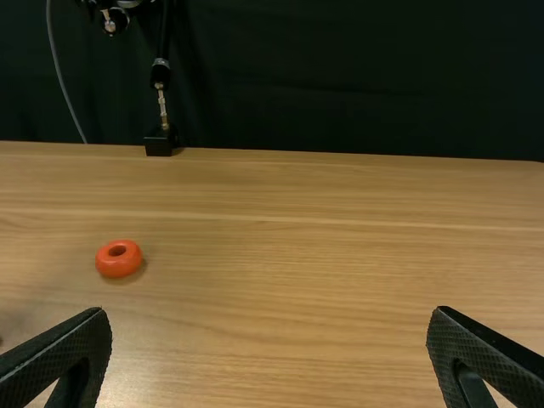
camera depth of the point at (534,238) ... 39.2 centimetres
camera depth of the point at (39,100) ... 70.3 centimetres
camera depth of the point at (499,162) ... 59.0 centimetres
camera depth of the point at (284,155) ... 59.6 centimetres
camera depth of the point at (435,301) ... 30.5 centimetres
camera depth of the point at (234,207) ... 44.0 centimetres
